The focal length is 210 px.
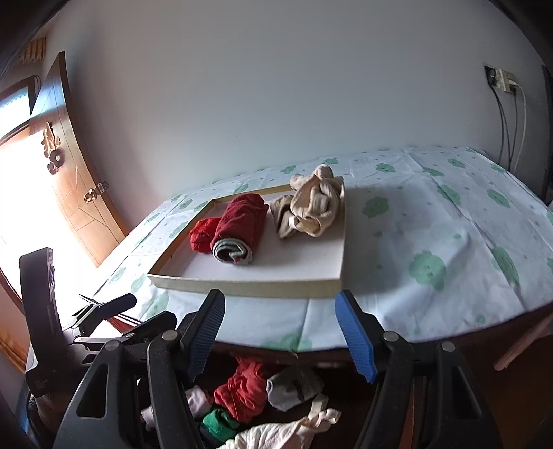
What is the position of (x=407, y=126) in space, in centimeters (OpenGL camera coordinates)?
(38.4, 33.4, -48.4)

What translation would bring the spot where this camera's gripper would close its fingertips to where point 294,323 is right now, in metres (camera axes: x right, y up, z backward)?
(0.015, -0.049, -0.071)

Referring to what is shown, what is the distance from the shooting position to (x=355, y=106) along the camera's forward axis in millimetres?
498

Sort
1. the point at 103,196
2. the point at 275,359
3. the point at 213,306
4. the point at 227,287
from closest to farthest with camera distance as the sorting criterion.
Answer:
the point at 213,306 → the point at 275,359 → the point at 227,287 → the point at 103,196

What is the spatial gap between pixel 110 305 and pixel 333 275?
26.9cm

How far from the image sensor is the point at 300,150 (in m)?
0.62

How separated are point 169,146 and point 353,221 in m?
0.75

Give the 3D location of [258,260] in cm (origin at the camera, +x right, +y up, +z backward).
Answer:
(-2.9, -3.2, -30.1)

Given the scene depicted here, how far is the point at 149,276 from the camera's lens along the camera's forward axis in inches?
11.89

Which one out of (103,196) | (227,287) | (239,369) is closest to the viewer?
(227,287)

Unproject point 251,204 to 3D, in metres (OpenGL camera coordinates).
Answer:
(-0.048, 0.057, -0.360)

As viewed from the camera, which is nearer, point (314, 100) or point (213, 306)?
point (213, 306)

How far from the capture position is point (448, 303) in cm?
14.8

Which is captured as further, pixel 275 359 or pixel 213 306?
pixel 275 359

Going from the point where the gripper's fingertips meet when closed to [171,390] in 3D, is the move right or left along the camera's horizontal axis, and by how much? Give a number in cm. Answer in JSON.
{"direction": "left", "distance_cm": 3.3}

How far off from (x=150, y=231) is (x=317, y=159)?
55.5cm

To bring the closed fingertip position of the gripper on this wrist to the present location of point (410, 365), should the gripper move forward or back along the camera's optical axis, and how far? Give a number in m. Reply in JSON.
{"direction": "back", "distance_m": 0.075}

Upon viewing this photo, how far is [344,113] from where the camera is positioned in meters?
0.52

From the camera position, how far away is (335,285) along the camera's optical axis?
19.8cm

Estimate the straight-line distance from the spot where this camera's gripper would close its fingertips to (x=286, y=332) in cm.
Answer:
8.6

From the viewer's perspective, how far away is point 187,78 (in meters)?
0.52

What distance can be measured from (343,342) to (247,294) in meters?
0.13

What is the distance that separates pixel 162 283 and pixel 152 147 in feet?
2.32

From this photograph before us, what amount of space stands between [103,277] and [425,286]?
67.1 cm

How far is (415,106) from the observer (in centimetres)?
43.9

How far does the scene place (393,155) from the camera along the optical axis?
492mm
